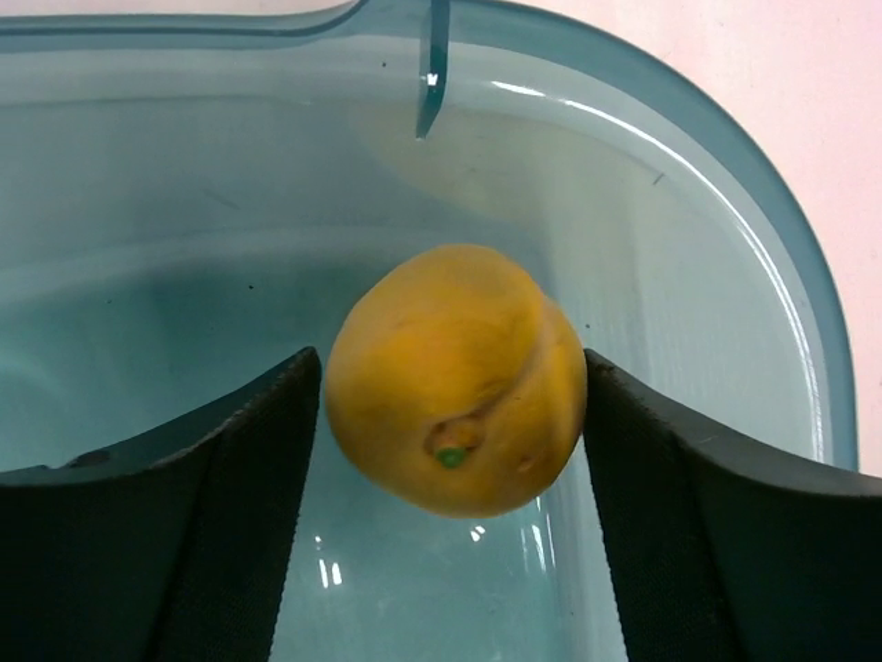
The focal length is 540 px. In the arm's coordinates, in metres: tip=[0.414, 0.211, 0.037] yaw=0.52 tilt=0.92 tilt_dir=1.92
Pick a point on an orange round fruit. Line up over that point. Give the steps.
Orange round fruit: at (455, 373)
Where the gripper would land: (442, 395)
Offset right in the image ≈ -0.005 m, ignoring height (the point only appears right of the landing spot because of the viewpoint)
Offset up in the image ≈ 0.009 m
Image right, in the arm's axes = (cos(yaw), sin(yaw)) = (cos(0.52), sin(0.52)) = (0.868, 0.497)
Image up, in the arm's axes = (-sin(yaw), cos(yaw)) = (-0.497, 0.868)
Move = offset right × image right + offset up × image up = -0.005 × (0.868, 0.497) + 0.009 × (-0.497, 0.868) = (-0.009, 0.005) m
Target = tip + move = (0.414, 0.211) + (-0.009, 0.005) = (0.405, 0.216) m
Distance to move = √((-0.009)² + 0.005²) = 0.010 m
Lined up before moving (within 0.02 m)? 0.010 < 0.02, so yes
